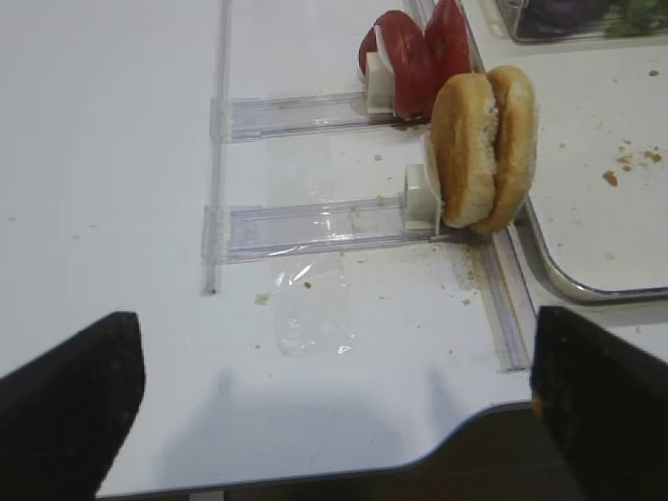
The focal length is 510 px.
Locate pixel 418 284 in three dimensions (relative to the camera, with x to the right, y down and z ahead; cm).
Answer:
(4.9, 3.5, 30.5)

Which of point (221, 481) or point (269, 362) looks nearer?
point (221, 481)

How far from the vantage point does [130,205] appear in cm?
34.4

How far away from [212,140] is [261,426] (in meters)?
0.206

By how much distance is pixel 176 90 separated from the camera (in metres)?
0.406

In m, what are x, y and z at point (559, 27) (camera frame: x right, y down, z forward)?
(0.180, -0.159, 0.413)

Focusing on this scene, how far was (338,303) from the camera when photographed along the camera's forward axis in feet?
0.983

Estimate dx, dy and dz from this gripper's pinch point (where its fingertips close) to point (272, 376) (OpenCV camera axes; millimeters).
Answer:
(-35, 53, 156)

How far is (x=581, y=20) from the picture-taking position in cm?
41.1

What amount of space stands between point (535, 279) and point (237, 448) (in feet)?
0.627

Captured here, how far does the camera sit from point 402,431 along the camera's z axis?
0.853 ft

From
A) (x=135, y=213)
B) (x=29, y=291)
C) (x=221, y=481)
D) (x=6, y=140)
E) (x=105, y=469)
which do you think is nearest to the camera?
(x=105, y=469)

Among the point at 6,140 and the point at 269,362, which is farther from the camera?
the point at 6,140

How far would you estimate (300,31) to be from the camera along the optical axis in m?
0.440

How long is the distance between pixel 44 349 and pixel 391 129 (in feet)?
0.860

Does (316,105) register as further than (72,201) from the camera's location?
Yes

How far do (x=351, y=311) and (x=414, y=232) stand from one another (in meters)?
0.068

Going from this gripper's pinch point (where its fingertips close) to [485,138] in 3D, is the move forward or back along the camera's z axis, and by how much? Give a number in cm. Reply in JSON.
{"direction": "forward", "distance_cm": 13.2}

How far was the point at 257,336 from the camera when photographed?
29.0 centimetres

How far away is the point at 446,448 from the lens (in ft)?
0.844

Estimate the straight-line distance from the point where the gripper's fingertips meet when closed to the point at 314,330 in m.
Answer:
0.173

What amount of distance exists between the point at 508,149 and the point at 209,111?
0.234 meters

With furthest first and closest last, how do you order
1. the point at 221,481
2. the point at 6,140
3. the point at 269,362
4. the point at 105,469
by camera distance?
1. the point at 6,140
2. the point at 269,362
3. the point at 221,481
4. the point at 105,469

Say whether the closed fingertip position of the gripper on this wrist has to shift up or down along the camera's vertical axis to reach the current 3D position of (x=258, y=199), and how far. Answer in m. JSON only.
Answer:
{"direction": "up", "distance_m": 0.046}

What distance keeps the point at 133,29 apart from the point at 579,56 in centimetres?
37.4

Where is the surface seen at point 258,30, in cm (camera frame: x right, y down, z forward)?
(-6.6, -16.9, 44.3)

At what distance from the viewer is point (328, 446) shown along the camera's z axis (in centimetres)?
25.7
